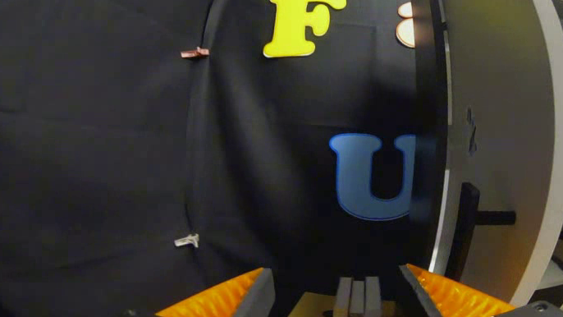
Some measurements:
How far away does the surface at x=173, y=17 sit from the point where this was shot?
The z-distance from the camera to the surface at x=173, y=17 is 71.3 centimeters.
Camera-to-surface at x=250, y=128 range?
The estimated depth of the surface at x=250, y=128 from the camera is 87.7 centimeters.
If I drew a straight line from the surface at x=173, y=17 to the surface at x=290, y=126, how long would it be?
Straight-line distance, the surface at x=173, y=17 to the surface at x=290, y=126: 60.2 centimeters.
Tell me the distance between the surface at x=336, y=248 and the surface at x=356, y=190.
From the surface at x=336, y=248 to the surface at x=356, y=190 it is 25.2 centimeters.
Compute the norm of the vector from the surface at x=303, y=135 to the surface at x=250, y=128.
The vector from the surface at x=303, y=135 to the surface at x=250, y=128 has a length of 17.9 centimeters.
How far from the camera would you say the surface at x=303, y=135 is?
Looking through the camera, the surface at x=303, y=135 is about 86.4 centimeters away.
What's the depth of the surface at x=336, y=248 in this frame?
The surface at x=336, y=248 has a depth from the camera of 86.5 centimeters.
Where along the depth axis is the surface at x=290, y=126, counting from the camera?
From the lens, the surface at x=290, y=126 is about 87.0 centimeters away.
